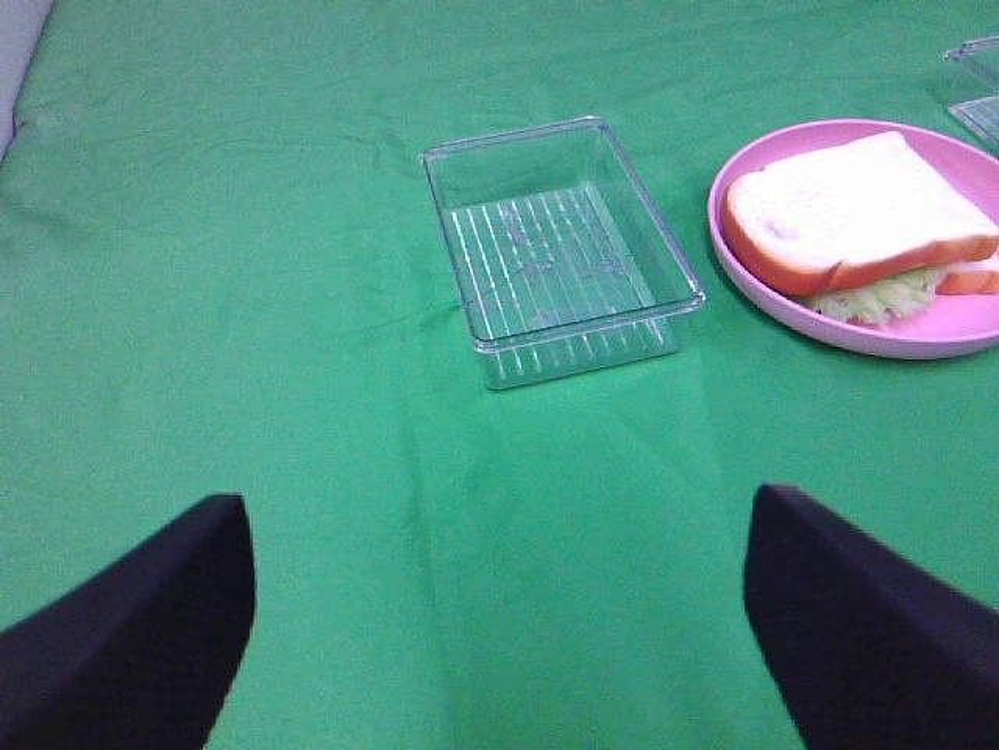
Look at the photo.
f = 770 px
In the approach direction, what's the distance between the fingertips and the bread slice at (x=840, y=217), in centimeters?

34.8 centimeters

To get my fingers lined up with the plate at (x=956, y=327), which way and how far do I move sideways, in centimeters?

27.6 centimeters right

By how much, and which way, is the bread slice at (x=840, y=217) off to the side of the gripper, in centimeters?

20.7 centimeters right

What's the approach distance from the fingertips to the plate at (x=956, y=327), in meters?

0.327 meters

